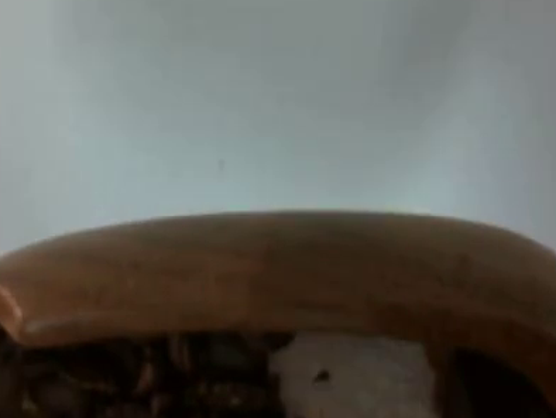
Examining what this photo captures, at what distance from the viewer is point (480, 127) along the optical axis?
21.4 centimetres

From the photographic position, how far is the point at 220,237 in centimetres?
11.0

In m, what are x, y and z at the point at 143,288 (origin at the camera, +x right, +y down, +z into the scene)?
(-0.017, 0.010, 0.107)

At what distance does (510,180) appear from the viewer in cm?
21.8

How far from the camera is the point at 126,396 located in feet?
0.403

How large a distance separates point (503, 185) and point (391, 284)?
0.407 ft

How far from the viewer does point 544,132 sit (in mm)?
214

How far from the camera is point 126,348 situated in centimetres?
11.8

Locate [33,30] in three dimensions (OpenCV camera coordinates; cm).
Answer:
(-6.2, -4.5, 21.4)

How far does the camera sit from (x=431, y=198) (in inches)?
8.72

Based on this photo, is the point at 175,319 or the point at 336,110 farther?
the point at 336,110

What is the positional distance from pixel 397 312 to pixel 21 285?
4.8 centimetres

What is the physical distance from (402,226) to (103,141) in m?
0.129

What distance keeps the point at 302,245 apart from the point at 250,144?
11.4 cm

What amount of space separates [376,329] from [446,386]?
17 millimetres

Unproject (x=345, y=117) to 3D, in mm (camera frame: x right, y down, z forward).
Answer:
(17, -23, 216)

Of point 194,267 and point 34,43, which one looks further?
point 34,43

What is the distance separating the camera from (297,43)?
0.210m

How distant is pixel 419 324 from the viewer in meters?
0.102

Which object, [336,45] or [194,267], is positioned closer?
[194,267]

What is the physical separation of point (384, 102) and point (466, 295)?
0.117 m
